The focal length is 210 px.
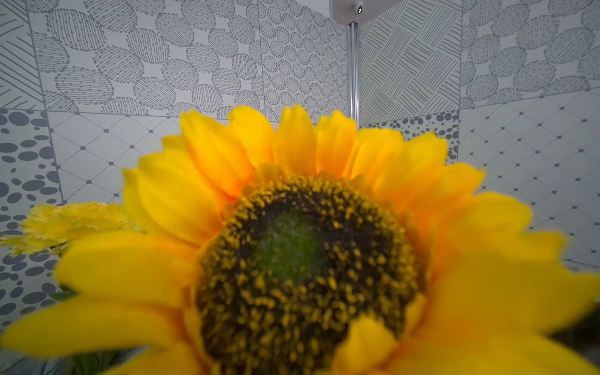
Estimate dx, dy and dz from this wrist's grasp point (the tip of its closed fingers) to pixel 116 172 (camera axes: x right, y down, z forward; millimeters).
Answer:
(-338, -68, 301)

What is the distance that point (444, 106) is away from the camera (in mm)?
593

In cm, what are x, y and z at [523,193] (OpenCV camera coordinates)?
(53.8, 2.6, 49.6)

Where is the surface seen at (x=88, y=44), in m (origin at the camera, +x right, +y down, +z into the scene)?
(-0.359, -0.223, 0.363)

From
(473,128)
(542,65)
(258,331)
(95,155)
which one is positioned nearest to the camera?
(258,331)

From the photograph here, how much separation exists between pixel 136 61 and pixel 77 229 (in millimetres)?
399

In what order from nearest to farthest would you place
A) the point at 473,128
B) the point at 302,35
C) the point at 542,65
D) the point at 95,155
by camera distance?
the point at 95,155, the point at 542,65, the point at 473,128, the point at 302,35

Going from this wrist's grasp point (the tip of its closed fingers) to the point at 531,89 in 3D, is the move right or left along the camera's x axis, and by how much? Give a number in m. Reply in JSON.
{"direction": "right", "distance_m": 0.520}

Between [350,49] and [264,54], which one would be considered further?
[350,49]

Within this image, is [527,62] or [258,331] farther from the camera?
[527,62]

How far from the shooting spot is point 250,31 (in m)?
0.545

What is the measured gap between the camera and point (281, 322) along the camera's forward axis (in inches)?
2.59

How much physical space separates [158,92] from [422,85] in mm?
696

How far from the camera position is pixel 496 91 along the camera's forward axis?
0.506m

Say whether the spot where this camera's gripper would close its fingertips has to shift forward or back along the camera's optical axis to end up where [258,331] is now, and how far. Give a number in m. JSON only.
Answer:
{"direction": "back", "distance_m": 0.032}

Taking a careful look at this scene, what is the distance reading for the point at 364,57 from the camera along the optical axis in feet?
2.518

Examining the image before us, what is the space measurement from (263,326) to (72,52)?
0.524 m

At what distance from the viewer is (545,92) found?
0.449m

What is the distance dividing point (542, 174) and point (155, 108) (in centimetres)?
84.8

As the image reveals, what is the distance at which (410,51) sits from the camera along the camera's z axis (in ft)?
2.116

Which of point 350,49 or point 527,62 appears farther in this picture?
point 350,49

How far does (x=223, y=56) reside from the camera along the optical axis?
0.509 meters

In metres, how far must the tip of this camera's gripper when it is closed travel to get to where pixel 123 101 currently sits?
0.485

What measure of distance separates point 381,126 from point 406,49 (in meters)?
0.227

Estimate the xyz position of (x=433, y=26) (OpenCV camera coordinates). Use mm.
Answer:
(385, -409, 588)

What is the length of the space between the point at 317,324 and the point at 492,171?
2.236 feet

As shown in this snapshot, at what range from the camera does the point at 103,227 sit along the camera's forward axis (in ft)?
0.495
